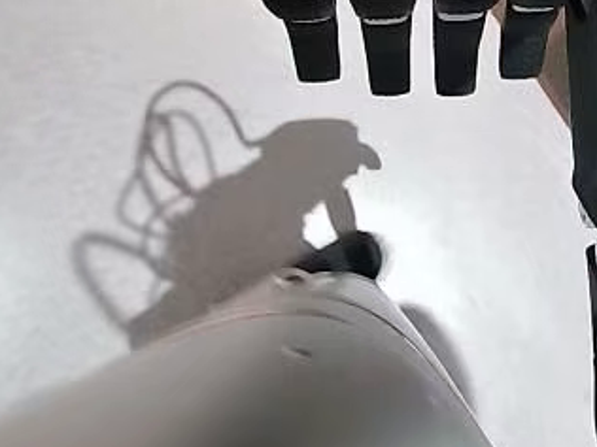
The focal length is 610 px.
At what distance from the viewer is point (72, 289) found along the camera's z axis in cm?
55.9

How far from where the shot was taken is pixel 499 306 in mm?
546

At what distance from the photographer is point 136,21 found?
0.546 metres

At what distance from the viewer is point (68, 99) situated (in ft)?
1.809

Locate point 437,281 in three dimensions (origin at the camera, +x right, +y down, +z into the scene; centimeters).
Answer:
(12.4, 5.3, 54.6)

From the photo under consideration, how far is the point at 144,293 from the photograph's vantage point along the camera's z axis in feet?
1.826

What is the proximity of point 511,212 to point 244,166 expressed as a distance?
244 millimetres

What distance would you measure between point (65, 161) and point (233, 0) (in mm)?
195

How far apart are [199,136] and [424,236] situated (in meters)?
0.216

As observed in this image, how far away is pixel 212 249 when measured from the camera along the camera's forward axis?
1.812 feet

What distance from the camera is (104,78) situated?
55.0cm

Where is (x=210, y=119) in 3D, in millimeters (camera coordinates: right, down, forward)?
(-75, -91, 548)

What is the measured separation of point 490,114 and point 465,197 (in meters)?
0.081

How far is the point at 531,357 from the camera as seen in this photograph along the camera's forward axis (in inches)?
21.48

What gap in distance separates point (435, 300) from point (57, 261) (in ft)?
1.042

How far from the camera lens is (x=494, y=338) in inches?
21.52

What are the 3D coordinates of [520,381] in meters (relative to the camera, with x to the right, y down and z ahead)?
(0.199, 0.143, 0.546)

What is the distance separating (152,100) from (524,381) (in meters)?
0.411
